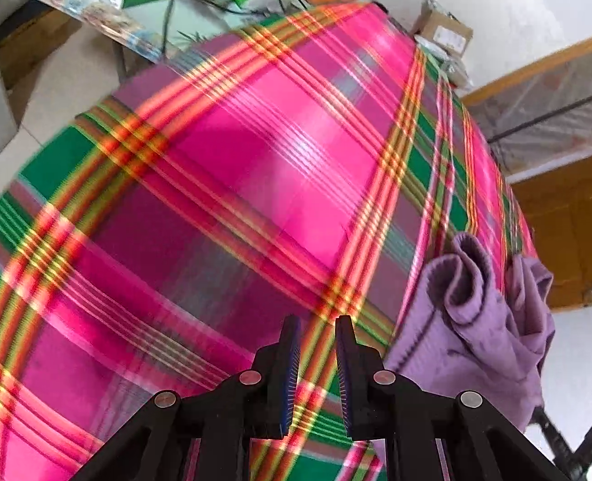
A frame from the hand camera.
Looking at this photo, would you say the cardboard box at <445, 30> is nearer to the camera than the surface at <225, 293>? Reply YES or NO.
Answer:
NO
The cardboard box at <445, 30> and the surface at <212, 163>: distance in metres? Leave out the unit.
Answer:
1.181
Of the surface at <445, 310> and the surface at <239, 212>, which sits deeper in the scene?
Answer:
surface at <445, 310>
